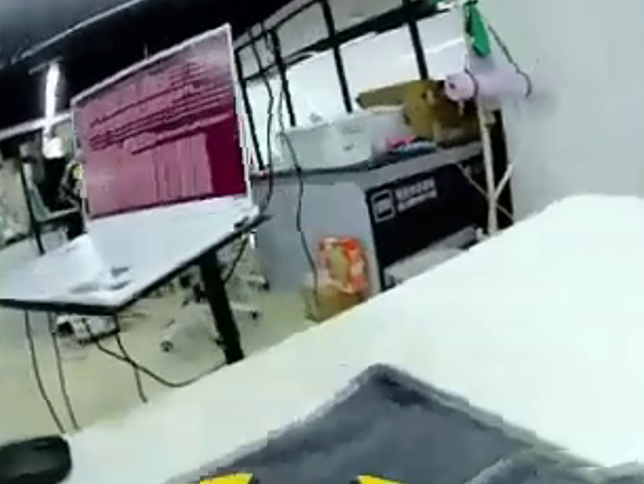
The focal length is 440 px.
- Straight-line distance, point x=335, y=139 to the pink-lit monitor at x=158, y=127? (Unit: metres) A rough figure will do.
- Around 1.52 m
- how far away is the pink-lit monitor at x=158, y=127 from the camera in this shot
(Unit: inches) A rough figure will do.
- Around 23 in
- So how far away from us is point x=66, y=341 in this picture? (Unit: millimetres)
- Around 2470 mm
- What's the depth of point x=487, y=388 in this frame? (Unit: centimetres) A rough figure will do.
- Around 33 cm
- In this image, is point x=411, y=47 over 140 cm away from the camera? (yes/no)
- Yes
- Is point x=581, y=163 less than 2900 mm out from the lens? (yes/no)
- Yes
